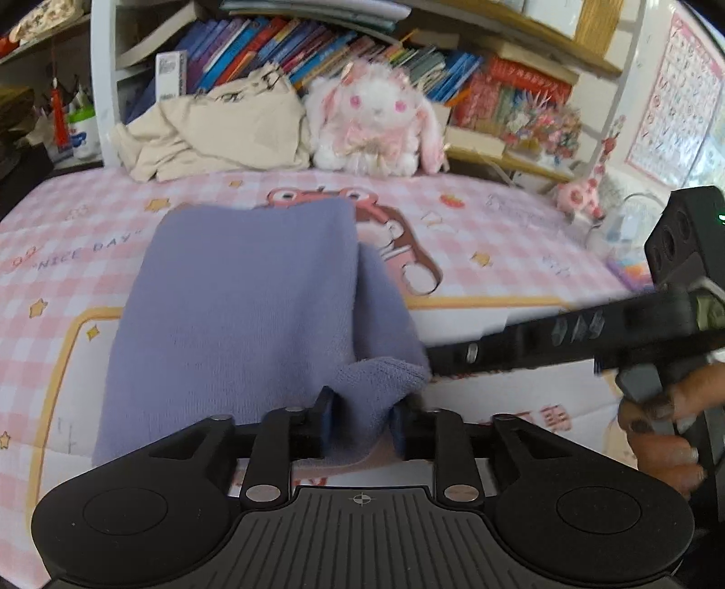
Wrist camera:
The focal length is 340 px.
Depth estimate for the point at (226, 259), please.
22.2 cm
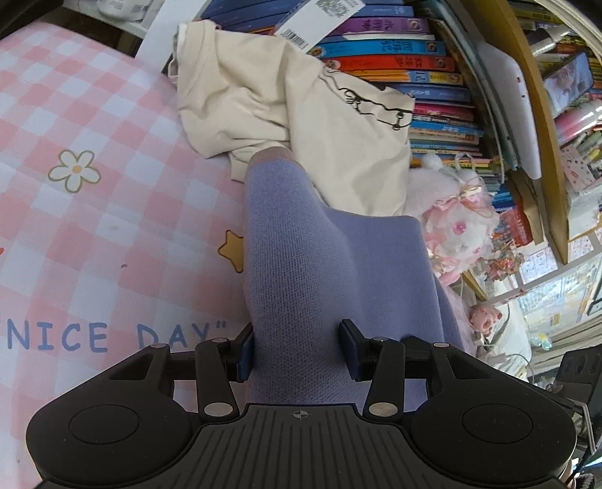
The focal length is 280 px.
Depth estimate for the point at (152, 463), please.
3.8 cm
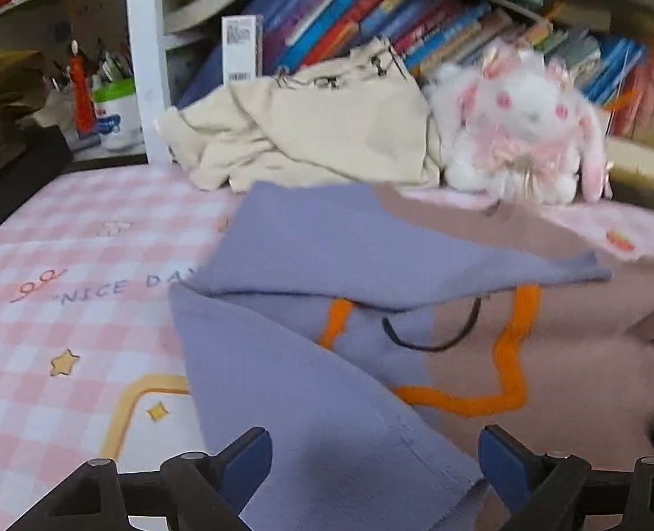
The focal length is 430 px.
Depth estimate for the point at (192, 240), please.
38.4 cm
